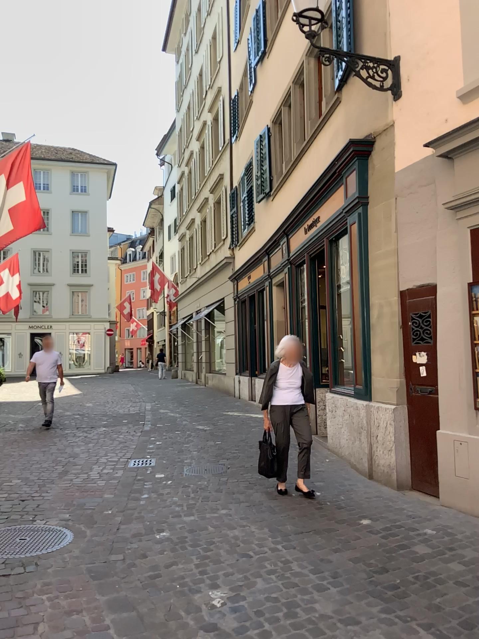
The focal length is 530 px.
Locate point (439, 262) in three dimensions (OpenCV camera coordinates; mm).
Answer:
(1712, -479, 4582)

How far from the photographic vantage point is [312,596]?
2.97 meters

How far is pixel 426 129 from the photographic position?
187 inches

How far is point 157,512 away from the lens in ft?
14.9

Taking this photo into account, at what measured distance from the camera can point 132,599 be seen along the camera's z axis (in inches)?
120

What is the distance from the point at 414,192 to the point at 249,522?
126 inches

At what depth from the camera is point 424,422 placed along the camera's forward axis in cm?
473

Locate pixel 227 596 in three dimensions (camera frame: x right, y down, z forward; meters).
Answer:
(-0.08, 1.59, 3.03)

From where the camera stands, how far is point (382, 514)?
427 cm

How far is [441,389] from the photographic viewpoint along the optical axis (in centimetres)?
451

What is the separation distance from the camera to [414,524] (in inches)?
157

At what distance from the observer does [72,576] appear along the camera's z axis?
3.30 m

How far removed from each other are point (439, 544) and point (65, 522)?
9.37ft

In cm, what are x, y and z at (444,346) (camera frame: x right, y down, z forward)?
(172, 25, 449)
